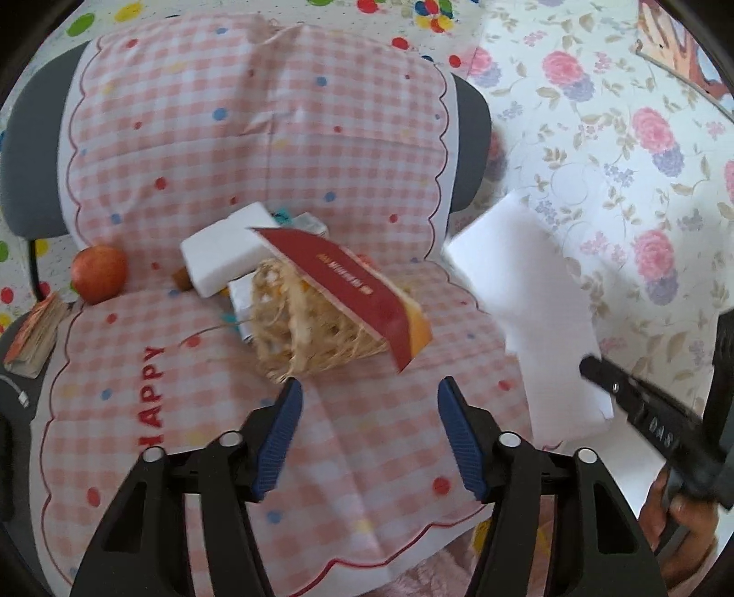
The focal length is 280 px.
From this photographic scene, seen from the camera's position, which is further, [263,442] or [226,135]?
[226,135]

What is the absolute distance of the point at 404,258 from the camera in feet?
1.529

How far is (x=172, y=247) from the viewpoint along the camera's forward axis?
0.926 ft

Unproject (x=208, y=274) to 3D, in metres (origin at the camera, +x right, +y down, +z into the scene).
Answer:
(-0.152, -0.036, 0.236)

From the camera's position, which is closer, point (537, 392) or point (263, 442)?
point (263, 442)

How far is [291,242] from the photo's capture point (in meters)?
0.206

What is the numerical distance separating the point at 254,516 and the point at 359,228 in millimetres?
383

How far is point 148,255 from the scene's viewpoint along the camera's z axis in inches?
10.90

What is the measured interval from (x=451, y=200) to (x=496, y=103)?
0.396 metres

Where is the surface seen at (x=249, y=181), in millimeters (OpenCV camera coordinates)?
(-143, -157, 291)

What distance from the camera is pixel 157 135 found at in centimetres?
19.3

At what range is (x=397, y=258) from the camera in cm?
45.8

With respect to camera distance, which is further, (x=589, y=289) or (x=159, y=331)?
(x=589, y=289)

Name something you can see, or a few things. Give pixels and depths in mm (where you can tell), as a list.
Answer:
- red carton (353,284): 198 mm
- white sheet (532,317): 203 mm
- apple (98,273)
- wicker basket (312,330): 173 mm
- checked cloth (367,459): 182 mm
- small book (35,334)

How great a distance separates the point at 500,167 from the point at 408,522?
734mm

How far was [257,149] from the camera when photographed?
26.8 cm

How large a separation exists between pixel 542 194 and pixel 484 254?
487 mm

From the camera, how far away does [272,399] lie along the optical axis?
0.205m
